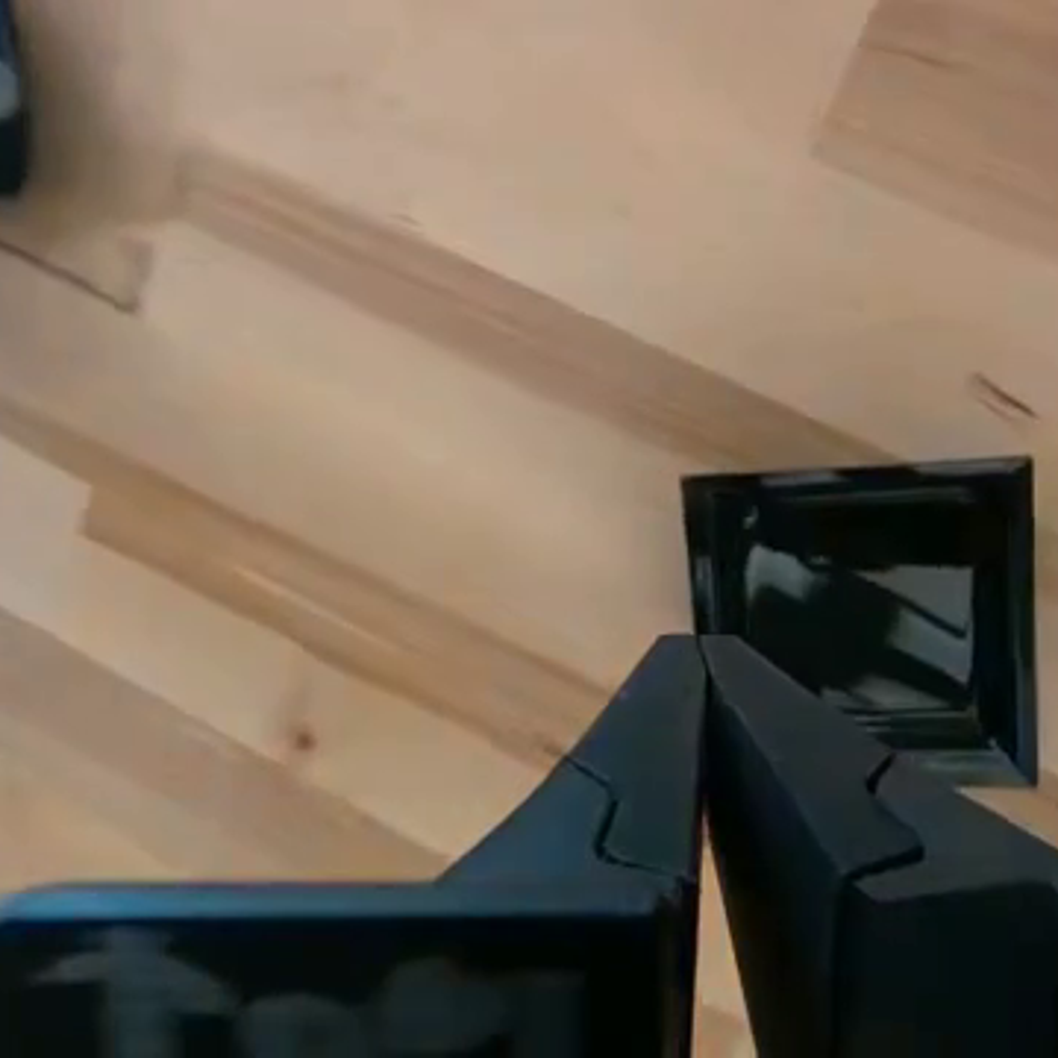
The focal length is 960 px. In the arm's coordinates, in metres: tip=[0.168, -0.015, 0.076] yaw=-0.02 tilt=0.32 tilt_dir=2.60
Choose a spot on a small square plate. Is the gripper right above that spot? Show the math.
Small square plate: pixel (868, 621)
Spot straight below the gripper: (800, 528)
Gap right in the picture ≈ 0.014 m
Gap up in the picture ≈ -0.019 m
Picture right, in the arm's axes = (cos(yaw), sin(yaw)) = (cos(-0.02), sin(-0.02)) = (1.000, -0.020)
Picture up, in the arm's axes = (-sin(yaw), cos(yaw)) = (0.020, 1.000)
Move = gap right * picture right + gap up * picture up = 0.014 * (1.000, -0.020) + (-0.019) * (0.020, 1.000) = (0.014, -0.019) m
Goal = tip + move = (0.168, -0.015) + (0.014, -0.019) = (0.182, -0.034) m
Length of the move = sqrt(0.014^2 + (-0.019)^2) = 0.024 m
Lined up (within 0.02 m)? 0.024 >= 0.02, so no
